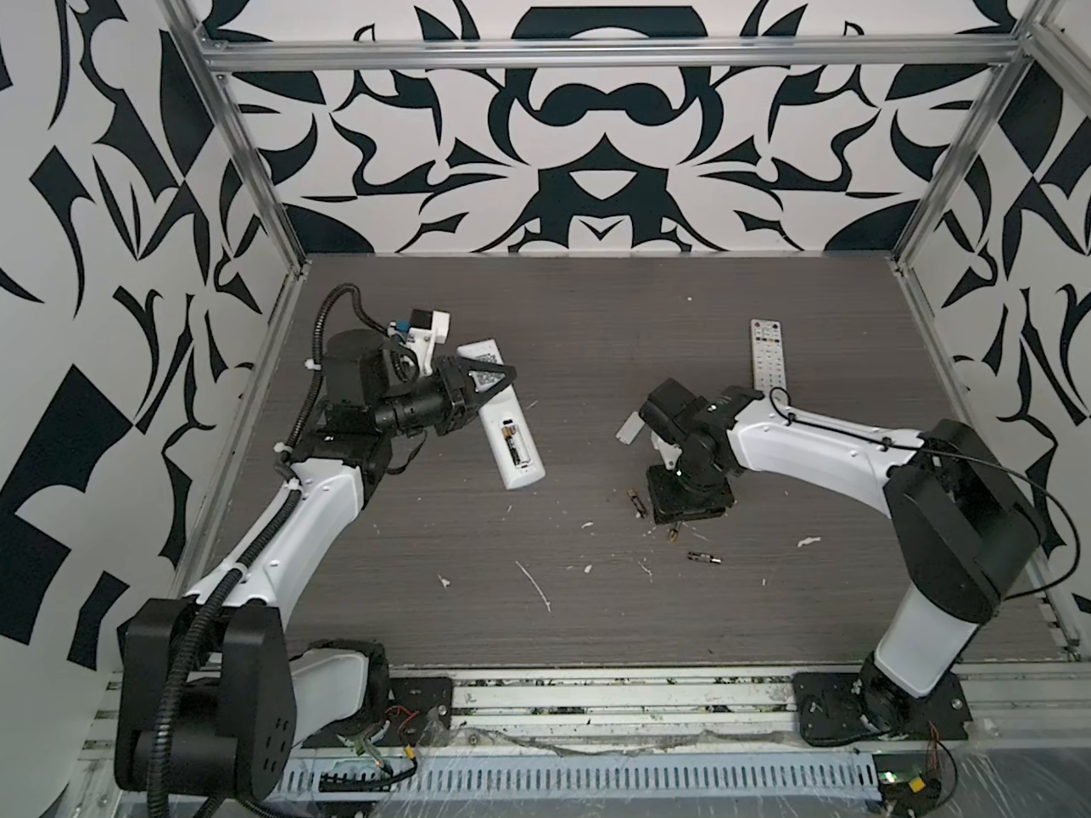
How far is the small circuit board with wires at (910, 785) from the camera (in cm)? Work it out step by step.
Endpoints: (878, 785), (942, 785)
Physical size ≈ 6.8 cm
Size in pixels = 942 - 878 = 64 px
Focal length ≈ 640 px
Distance from the camera = focal length × physical size / size in pixels = 640 × 6.8 / 64 = 68.0 cm
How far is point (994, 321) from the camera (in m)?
1.006
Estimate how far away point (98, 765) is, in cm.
72.2
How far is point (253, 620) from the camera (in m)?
0.418
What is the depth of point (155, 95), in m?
0.882
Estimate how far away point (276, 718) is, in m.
0.441
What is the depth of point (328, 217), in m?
1.213
